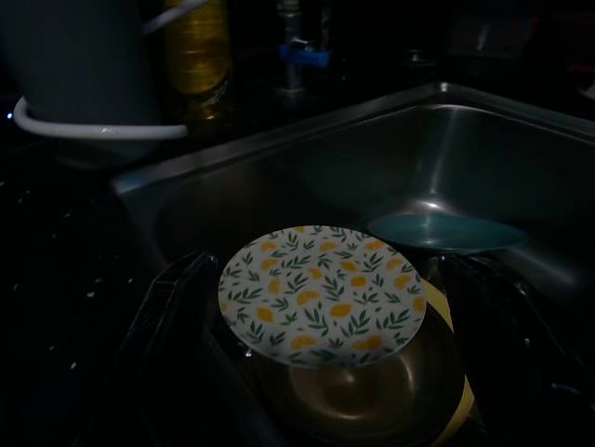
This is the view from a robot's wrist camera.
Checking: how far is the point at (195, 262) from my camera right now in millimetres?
It's 99 millimetres away.
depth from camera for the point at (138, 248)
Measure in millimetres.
Close to 266 millimetres.
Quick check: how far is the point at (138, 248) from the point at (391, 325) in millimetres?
approx 212 millimetres
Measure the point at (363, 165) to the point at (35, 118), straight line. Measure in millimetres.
Looks like 395 millimetres.
